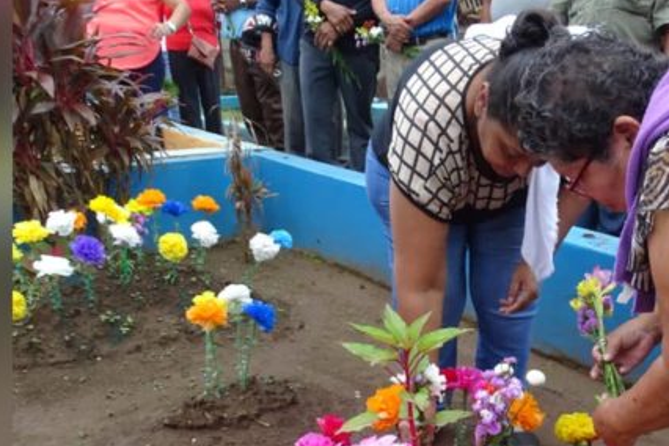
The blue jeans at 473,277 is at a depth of 2.0m.
